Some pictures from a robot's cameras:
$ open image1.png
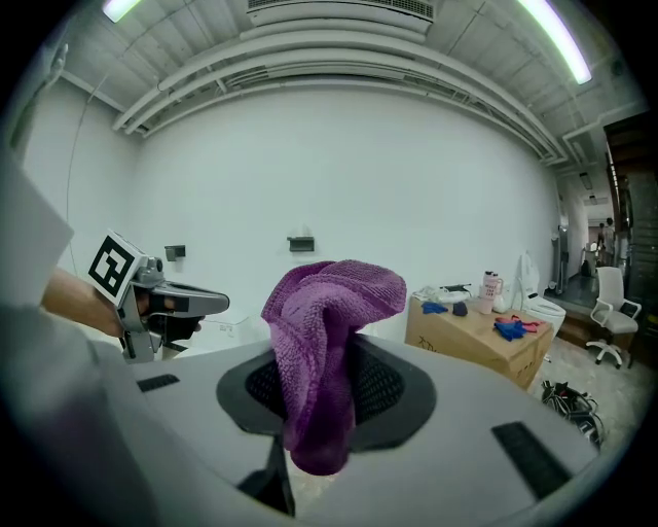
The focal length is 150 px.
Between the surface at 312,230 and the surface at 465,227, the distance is 124.9cm.
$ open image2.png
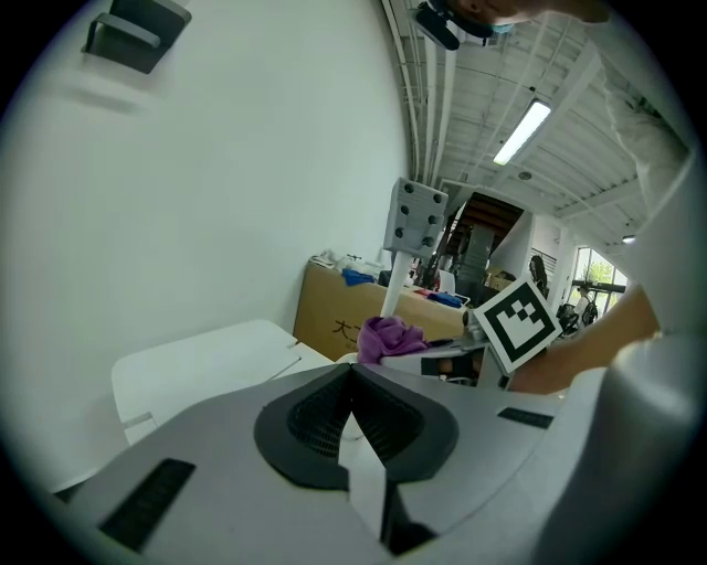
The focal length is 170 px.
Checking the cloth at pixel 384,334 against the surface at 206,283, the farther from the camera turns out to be the surface at 206,283.
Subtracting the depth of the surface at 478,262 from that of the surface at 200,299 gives -246.9cm.
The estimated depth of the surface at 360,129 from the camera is 75.7cm.
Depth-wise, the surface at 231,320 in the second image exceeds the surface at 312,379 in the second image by 37.7cm.
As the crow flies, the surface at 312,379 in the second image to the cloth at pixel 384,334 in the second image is 12.9cm.
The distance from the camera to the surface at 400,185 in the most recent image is 17.7cm.
